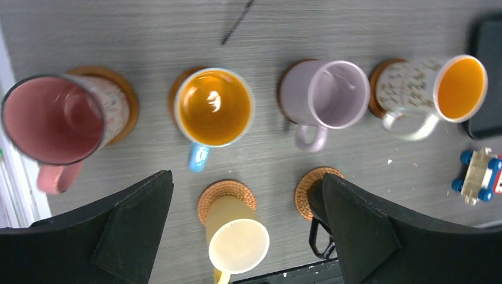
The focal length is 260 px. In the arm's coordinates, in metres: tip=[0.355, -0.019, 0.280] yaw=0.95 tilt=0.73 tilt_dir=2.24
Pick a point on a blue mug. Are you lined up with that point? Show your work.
Blue mug: at (211, 100)
Going straight down, the gripper lands at: (214, 134)
Gap right in the image: about 0.004 m
Gap up in the image: about 0.039 m
Image right, in the arm's axes = (cos(yaw), sin(yaw)) = (cos(0.95), sin(0.95)) = (0.582, 0.813)
Image up, in the arm's axes = (-sin(yaw), cos(yaw)) = (-0.813, 0.582)
Move = gap right * image right + gap up * image up = 0.004 * (0.582, 0.813) + 0.039 * (-0.813, 0.582) = (-0.029, 0.026) m
Target = tip + move = (0.355, -0.019) + (-0.029, 0.026) = (0.326, 0.007) m
Distance to move = sqrt((-0.029)^2 + 0.026^2) = 0.039 m
Lined up (within 0.02 m)? 0.039 >= 0.02, so no
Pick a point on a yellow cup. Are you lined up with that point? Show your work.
Yellow cup: at (237, 236)
Going straight down, the gripper lands at: (214, 134)
Gap right in the image: about 0.030 m
Gap up in the image: about -0.150 m
Image right, in the arm's axes = (cos(yaw), sin(yaw)) = (cos(0.95), sin(0.95)) = (0.582, 0.813)
Image up, in the arm's axes = (-sin(yaw), cos(yaw)) = (-0.813, 0.582)
Move = gap right * image right + gap up * image up = 0.030 * (0.582, 0.813) + (-0.150) * (-0.813, 0.582) = (0.139, -0.063) m
Target = tip + move = (0.355, -0.019) + (0.139, -0.063) = (0.494, -0.082) m
Distance to move = sqrt(0.139^2 + (-0.063)^2) = 0.153 m
Lined up (within 0.02 m)? 0.153 >= 0.02, so no
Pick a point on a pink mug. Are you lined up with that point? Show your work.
Pink mug: at (67, 112)
Going straight down, the gripper lands at: (214, 134)
Gap right in the image: about -0.188 m
Gap up in the image: about 0.026 m
Image right, in the arm's axes = (cos(yaw), sin(yaw)) = (cos(0.95), sin(0.95)) = (0.582, 0.813)
Image up, in the arm's axes = (-sin(yaw), cos(yaw)) = (-0.813, 0.582)
Move = gap right * image right + gap up * image up = -0.188 * (0.582, 0.813) + 0.026 * (-0.813, 0.582) = (-0.131, -0.138) m
Target = tip + move = (0.355, -0.019) + (-0.131, -0.138) = (0.224, -0.157) m
Distance to move = sqrt((-0.131)^2 + (-0.138)^2) = 0.190 m
Lined up (within 0.02 m)? 0.190 >= 0.02, so no
